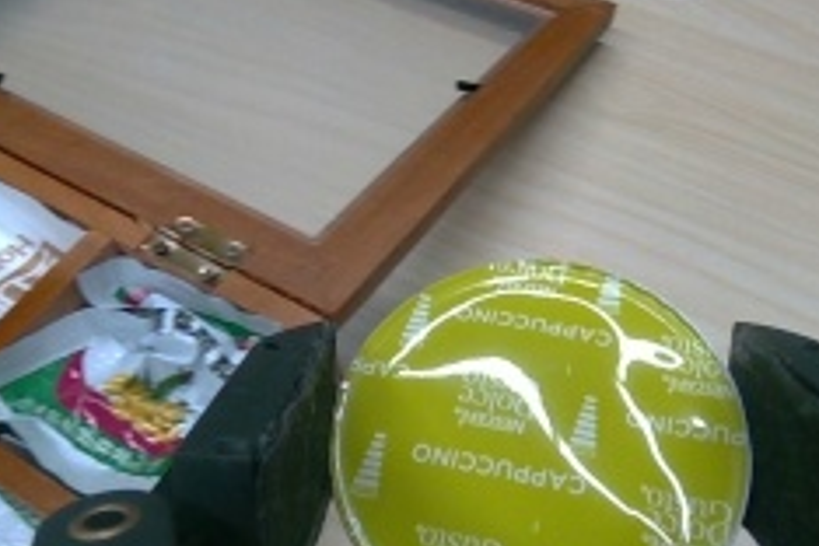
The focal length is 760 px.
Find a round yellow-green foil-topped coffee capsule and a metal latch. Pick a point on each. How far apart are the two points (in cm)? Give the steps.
Round yellow-green foil-topped coffee capsule: at (540, 442), depth ≈ 8.2 cm
Metal latch: at (183, 246), depth ≈ 19.8 cm
Difference in the image plane ≈ 8.8 cm
Depth difference = 19.8 - 8.2 = 11.6 cm
Straight-line distance = √(difference in the image plane² + depth difference²) = √(8.8² + 11.6²) = 14.6 cm
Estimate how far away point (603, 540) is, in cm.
7.9
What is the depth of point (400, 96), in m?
0.297
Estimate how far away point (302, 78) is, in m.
0.303
